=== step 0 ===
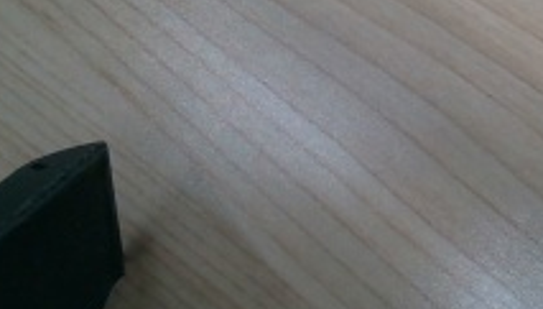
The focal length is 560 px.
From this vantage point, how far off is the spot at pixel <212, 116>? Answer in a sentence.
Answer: That's 4.5 inches.
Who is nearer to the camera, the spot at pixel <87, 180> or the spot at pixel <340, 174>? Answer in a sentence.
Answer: The closer one is the spot at pixel <87, 180>.
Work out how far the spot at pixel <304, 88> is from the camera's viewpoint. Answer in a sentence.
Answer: I'd estimate 4.5 inches.
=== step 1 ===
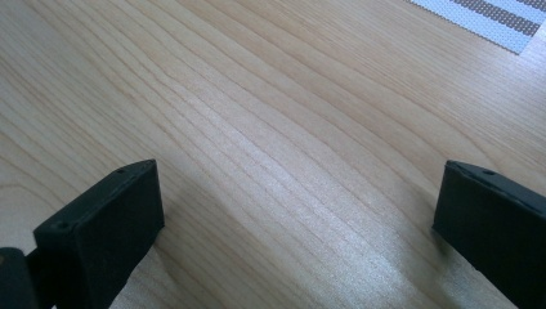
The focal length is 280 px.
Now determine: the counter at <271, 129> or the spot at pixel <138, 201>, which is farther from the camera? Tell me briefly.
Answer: The counter at <271, 129>.
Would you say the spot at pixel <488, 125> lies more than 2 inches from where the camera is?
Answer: Yes
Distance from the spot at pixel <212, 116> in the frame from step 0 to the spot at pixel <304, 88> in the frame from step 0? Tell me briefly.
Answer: 0.8 inches
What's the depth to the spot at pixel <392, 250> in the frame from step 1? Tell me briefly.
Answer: Looks like 3.8 inches.
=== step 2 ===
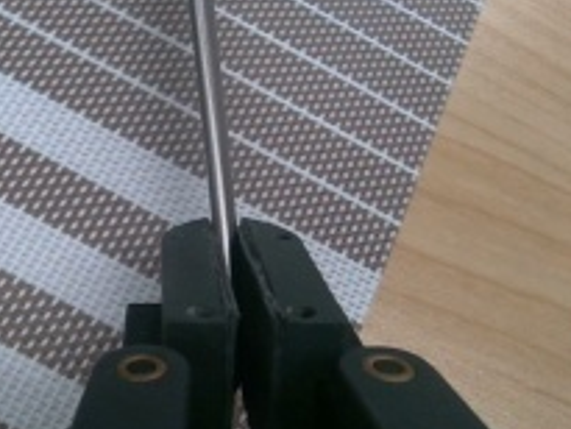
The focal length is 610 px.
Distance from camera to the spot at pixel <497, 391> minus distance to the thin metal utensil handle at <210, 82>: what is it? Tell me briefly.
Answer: Roughly 1.3 inches.
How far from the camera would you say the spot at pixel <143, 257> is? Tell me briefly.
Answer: Close to 4.3 inches.
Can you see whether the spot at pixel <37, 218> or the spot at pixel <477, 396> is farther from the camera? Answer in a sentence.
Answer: The spot at pixel <477, 396>, it's more distant.
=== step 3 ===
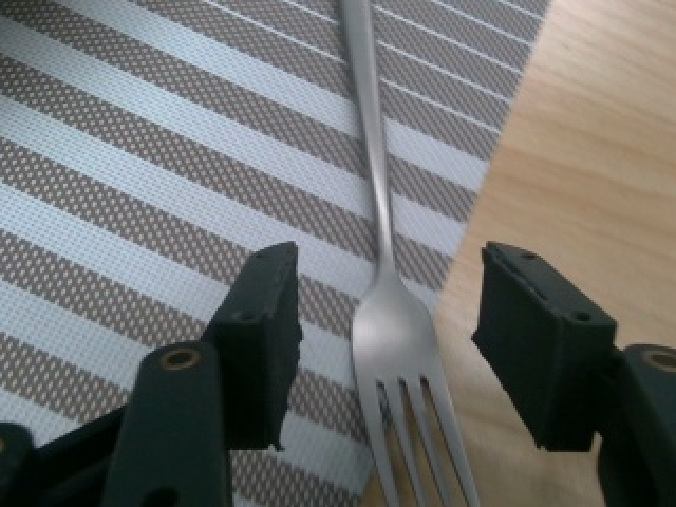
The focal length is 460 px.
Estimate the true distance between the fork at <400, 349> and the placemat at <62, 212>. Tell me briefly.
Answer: Best guess: 3.9 inches.
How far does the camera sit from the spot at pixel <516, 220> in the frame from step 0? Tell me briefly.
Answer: 3.9 inches, roughly.
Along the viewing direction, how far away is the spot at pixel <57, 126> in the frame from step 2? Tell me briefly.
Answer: Around 4.4 inches.
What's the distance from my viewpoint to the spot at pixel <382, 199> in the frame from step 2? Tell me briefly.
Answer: Roughly 5.2 inches.
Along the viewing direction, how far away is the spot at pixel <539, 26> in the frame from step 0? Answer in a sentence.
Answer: I'd say 4.5 inches.
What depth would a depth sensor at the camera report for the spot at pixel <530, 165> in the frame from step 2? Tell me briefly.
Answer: Depth: 5.8 inches.
